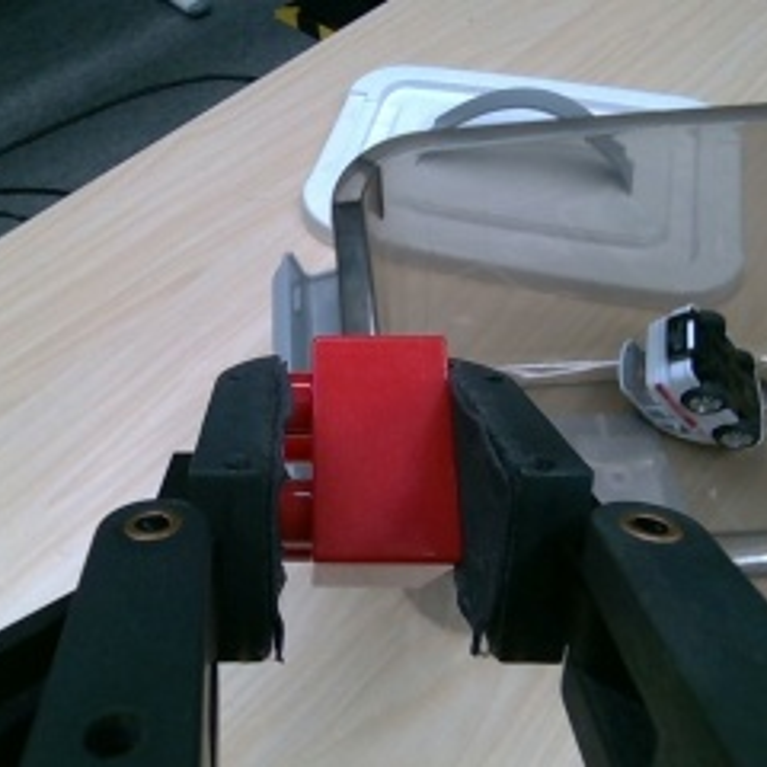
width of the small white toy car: 5.9cm
